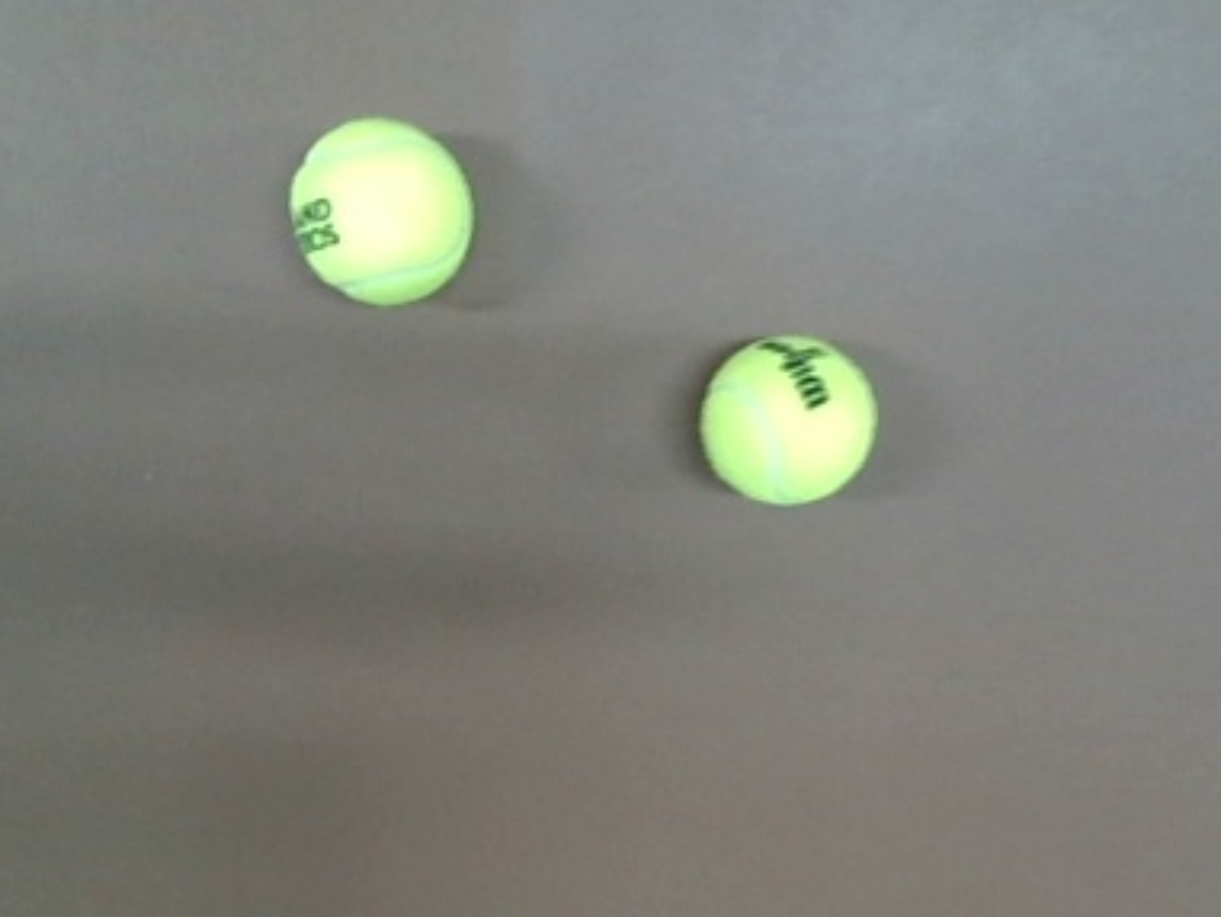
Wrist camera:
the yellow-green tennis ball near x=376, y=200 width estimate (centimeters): 6.6
